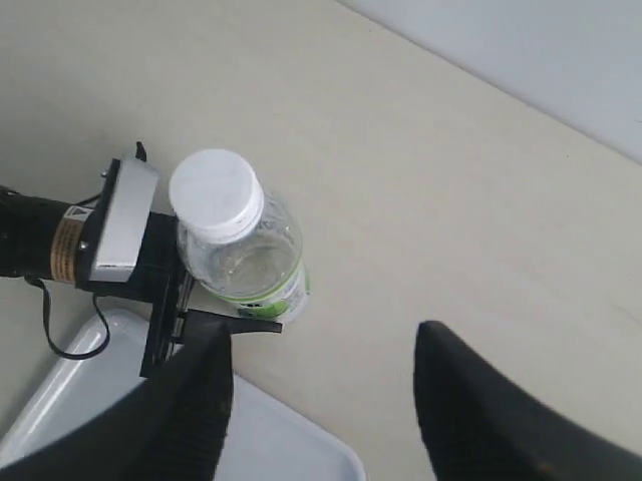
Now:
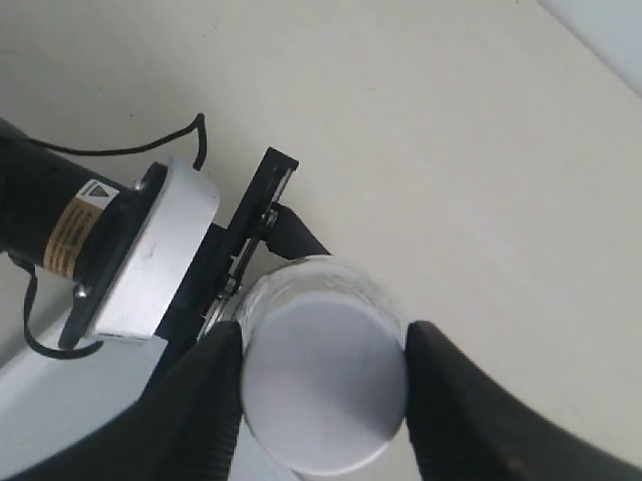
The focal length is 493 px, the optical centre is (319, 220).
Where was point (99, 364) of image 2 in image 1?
[111, 364]
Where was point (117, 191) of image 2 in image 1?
[92, 209]
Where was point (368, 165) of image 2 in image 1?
[285, 161]
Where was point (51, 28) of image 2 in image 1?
[15, 126]
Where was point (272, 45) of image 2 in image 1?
[190, 94]
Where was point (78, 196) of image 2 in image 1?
[65, 216]
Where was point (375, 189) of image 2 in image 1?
[295, 177]
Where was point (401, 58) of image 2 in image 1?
[290, 78]
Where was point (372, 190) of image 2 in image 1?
[293, 179]
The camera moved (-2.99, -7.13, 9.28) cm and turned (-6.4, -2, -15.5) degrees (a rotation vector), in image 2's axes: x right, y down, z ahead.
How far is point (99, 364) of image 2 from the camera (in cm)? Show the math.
Same point in image 1: (111, 364)
Lens distortion: small
With the camera's turn undone = (111, 364) rotated by (6.4, 2, 15.5) degrees = (112, 249)
Parallax in y = 249 - 364 = -115 px
Pixels from centre = 249 - 220 = 29 px
Depth = (focal length × move down - pixels from centre × move ahead) / parallax = (493 × (-7.13) - 29 × 9.28) / (-115) = (-3515.09 - 269.12) / (-115) = -3784.21 / (-115) = 32.9 cm
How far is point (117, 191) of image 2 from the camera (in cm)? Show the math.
Same point in image 1: (92, 209)
Lens distortion: small
With the camera's turn undone = (92, 209) rotated by (6.4, 2, 15.5) degrees = (128, 96)
Parallax in y = 96 - 191 = -95 px
Pixels from centre = 96 - 220 = -124 px
Depth = (focal length × move down - pixels from centre × move ahead) / parallax = (493 × (-7.13) - (-124) × 9.28) / (-95) = (-3515.09 - (-1150.72)) / (-95) = -2364.37 / (-95) = 24.9 cm
